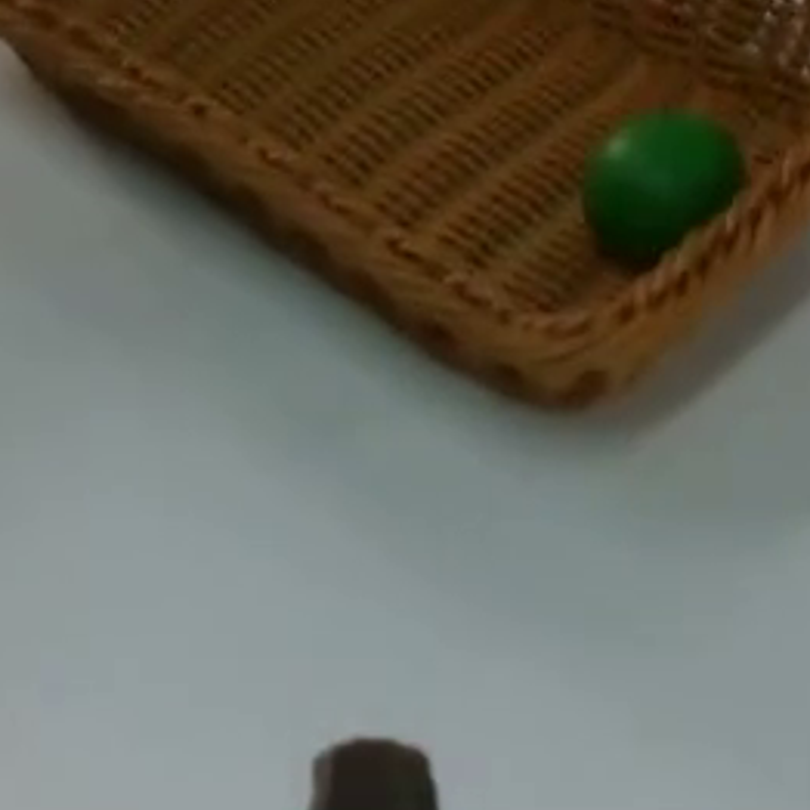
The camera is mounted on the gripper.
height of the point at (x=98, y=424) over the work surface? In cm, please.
roughly 0.0 centimetres
